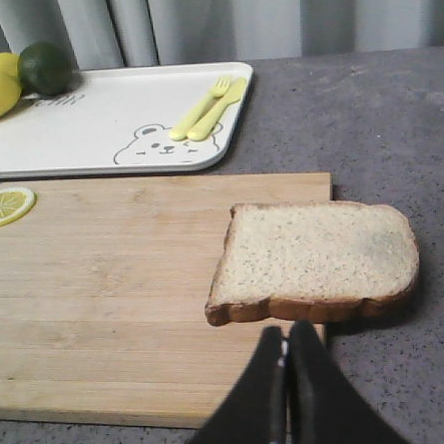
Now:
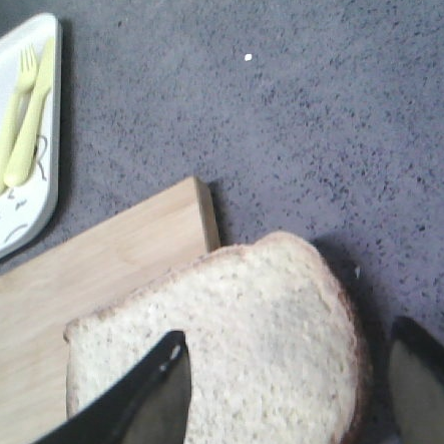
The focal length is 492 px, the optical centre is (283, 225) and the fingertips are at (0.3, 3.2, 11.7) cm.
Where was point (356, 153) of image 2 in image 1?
[433, 201]
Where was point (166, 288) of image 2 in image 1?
[308, 207]
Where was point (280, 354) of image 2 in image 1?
[371, 253]
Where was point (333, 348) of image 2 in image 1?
[404, 260]
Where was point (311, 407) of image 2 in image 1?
[383, 277]
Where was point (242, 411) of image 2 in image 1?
[341, 268]
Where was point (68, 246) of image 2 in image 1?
[232, 177]
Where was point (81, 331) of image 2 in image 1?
[244, 210]
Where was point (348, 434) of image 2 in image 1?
[401, 292]
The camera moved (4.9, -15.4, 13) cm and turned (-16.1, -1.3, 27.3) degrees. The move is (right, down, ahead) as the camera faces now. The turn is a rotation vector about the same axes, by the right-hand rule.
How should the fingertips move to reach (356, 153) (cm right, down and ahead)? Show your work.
Match in image 1: (433, 201)
Lens distortion: small
With the camera's turn undone = (433, 201) rotated by (16.1, 1.3, -27.3) degrees = (392, -15)
Disparity in y = -15 − 153 = -168 px
Pixels from centre = -15 − 225 = -240 px
Depth = (focal length × move down − pixels from centre × move ahead) / disparity = (492 × (-15.4) − (-240) × 13) / (-168) = (-7576.8 − (-3120)) / (-168) = -4456.8 / (-168) = 26.5 cm
Right of the camera = (x − centre x) × depth / focal length = (356 − 283) × 26.5 / 492 = 3.9 cm
Down from the camera = (y − centre y) × depth / focal length = (153 − 225) × 26.5 / 492 = -3.9 cm
From the fingertips = (right, down, depth) − fingertips = (3.9, -3.9, 26.5) − (0.3, 3.2, 11.7) = (3.6, -7.1, 14.8) cm
Between the fingers? no
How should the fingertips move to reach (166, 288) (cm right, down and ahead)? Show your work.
Match in image 1: (308, 207)
Lens distortion: small
With the camera's turn undone = (308, 207) rotated by (16.1, 1.3, -27.3) degrees = (275, 56)
Disparity in y = 56 − 288 = -232 px
Pixels from centre = 56 − 225 = -169 px
Depth = (focal length × move down − pixels from centre × move ahead) / disparity = (492 × (-15.4) − (-169) × 13) / (-232) = (-7576.8 − (-2197)) / (-232) = -5379.8 / (-232) = 23.2 cm
Right of the camera = (x − centre x) × depth / focal length = (166 − 283) × 23.2 / 492 = -5.5 cm
Down from the camera = (y − centre y) × depth / focal length = (288 − 225) × 23.2 / 492 = 3.0 cm
From the fingertips = (right, down, depth) − fingertips = (-5.5, 3.0, 23.2) − (0.3, 3.2, 11.7) = (-5.8, -0.2, 11.5) cm
Between the fingers? no
